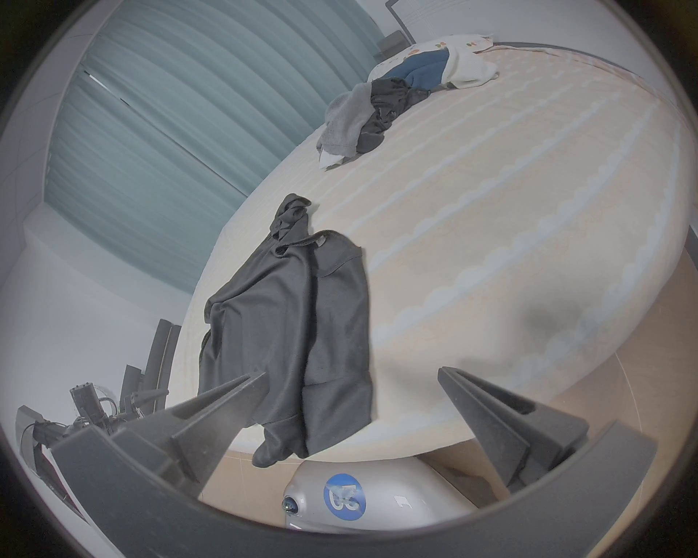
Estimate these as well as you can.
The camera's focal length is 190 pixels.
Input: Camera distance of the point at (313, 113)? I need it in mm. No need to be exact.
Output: That's 1114 mm.
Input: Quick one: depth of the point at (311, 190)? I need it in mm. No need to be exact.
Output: It's 415 mm away.
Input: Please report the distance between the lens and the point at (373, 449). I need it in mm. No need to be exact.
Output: About 114 mm from the camera.
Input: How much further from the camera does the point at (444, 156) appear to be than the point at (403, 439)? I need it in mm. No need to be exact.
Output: The gap is 100 mm.
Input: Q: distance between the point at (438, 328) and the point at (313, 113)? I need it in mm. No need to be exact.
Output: Approximately 1642 mm.
